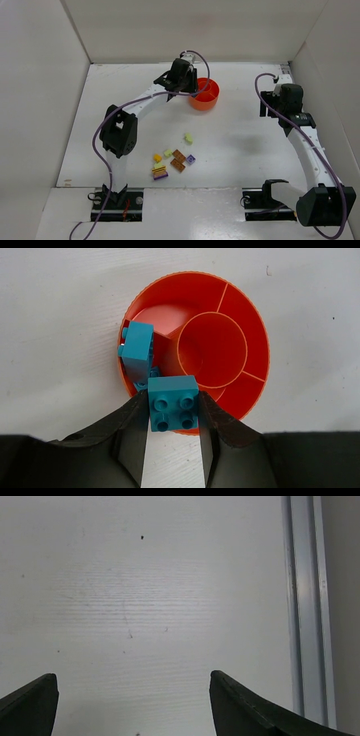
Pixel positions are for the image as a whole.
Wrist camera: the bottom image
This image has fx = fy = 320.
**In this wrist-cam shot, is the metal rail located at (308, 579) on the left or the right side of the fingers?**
Right

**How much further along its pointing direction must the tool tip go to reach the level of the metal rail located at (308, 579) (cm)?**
Roughly 20.5 cm

